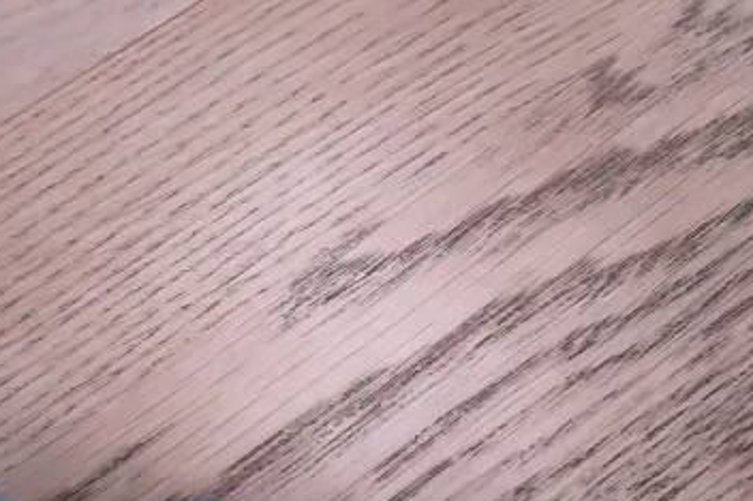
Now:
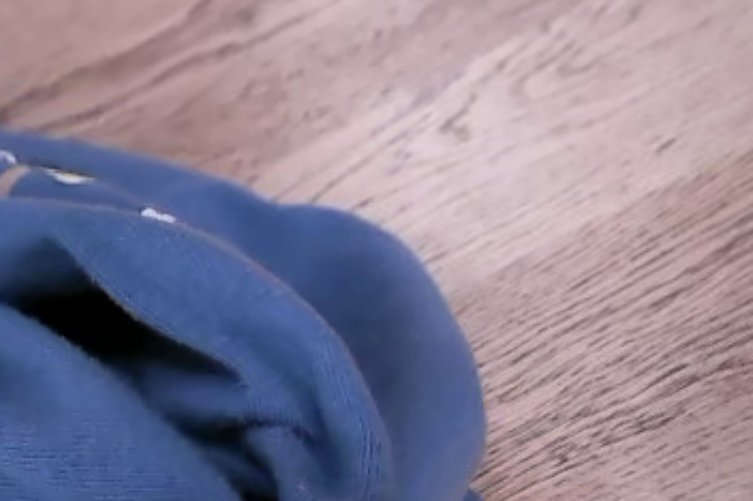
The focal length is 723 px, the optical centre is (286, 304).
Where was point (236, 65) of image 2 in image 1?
out of view
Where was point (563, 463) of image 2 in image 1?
out of view
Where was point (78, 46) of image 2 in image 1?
out of view
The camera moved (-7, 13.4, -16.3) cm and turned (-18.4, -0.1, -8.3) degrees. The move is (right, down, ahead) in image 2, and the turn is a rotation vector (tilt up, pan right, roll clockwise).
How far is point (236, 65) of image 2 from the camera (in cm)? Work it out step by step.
Match in image 1: out of view, so can't triangulate
Estimated depth ≈ 26.9 cm
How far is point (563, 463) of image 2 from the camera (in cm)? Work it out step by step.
Match in image 1: out of view, so can't triangulate
Estimated depth ≈ 24.5 cm
